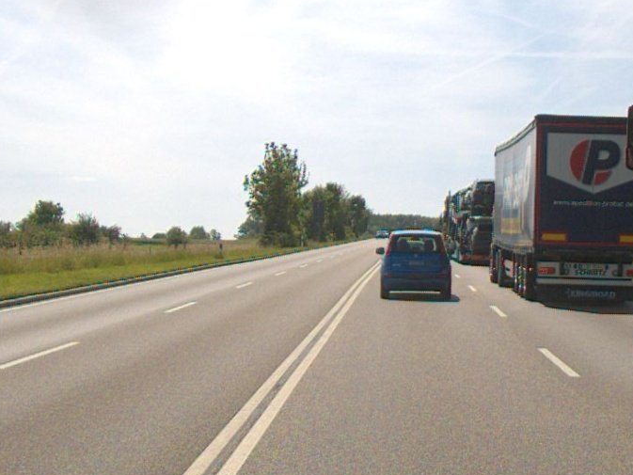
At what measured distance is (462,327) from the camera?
2489 centimetres

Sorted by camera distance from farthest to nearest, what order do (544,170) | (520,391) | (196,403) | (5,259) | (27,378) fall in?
1. (5,259)
2. (544,170)
3. (27,378)
4. (520,391)
5. (196,403)

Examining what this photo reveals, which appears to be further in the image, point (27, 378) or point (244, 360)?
point (244, 360)

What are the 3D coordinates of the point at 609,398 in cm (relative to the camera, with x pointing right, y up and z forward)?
(281, -147, 1449)

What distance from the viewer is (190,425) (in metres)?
12.2

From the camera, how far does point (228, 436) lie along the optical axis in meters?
11.5

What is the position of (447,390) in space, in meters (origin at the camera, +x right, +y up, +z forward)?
(1.30, -1.44, 15.00)

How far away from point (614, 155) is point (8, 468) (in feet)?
79.4

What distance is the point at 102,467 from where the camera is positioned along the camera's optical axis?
32.9 ft

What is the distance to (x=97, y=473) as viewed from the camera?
9.69 m

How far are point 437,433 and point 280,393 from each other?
3.01 m

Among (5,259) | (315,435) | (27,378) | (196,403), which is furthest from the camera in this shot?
(5,259)

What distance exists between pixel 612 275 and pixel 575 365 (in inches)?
591

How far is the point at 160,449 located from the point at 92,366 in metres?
6.80

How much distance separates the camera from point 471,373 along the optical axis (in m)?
16.8

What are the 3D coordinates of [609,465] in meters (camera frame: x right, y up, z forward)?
(1.98, -1.46, 10.21)

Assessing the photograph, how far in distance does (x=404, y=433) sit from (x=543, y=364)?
261 inches

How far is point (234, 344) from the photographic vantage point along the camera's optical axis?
21.0 metres

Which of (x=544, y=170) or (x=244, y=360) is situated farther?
(x=544, y=170)

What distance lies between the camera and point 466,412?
13141mm

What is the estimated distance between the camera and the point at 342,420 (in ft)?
40.7

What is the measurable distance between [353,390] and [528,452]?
424cm

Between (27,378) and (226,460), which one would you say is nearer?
(226,460)
